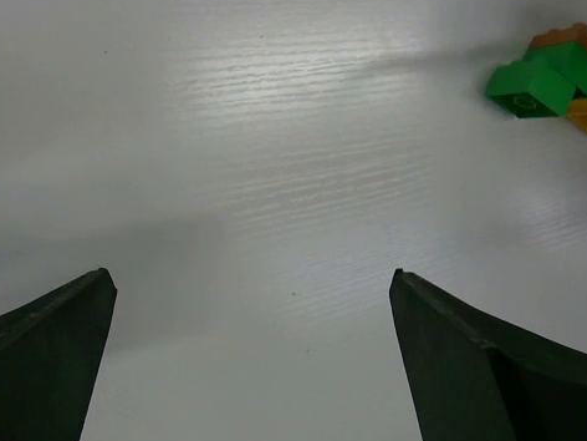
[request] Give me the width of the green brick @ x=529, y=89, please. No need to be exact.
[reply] 4 cm
